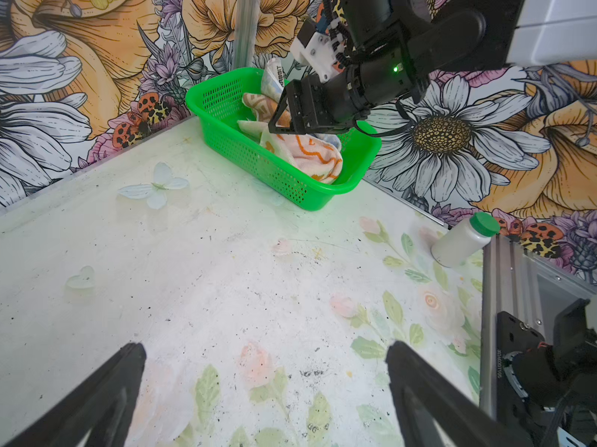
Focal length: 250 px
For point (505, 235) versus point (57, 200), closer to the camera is point (57, 200).
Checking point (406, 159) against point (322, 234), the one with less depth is point (322, 234).
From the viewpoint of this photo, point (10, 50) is 27.1 centimetres away.
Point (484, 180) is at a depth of 59.2 centimetres.
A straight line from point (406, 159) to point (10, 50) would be 72.8 centimetres long.
